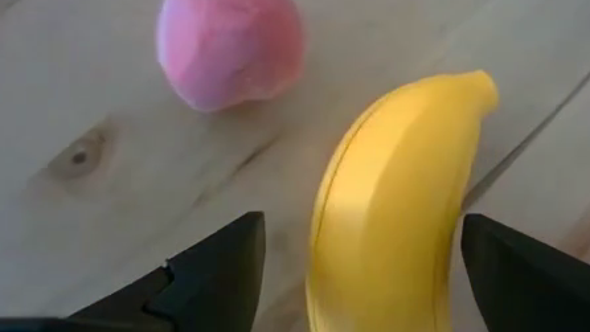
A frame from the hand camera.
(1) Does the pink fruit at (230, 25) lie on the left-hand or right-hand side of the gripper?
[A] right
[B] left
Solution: B
